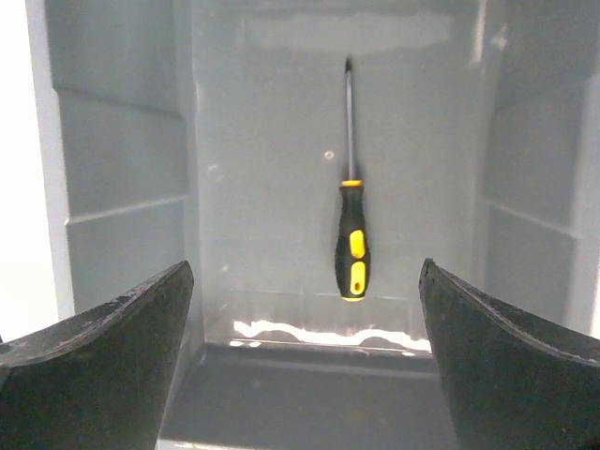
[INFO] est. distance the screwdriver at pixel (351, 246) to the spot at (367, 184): 6 centimetres
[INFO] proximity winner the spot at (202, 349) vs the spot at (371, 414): the spot at (371, 414)
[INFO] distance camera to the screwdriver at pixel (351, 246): 33 centimetres
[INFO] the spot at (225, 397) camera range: 36 centimetres
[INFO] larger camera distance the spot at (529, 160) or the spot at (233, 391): the spot at (233, 391)
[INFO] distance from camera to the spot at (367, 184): 35 centimetres
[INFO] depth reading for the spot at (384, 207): 35 centimetres
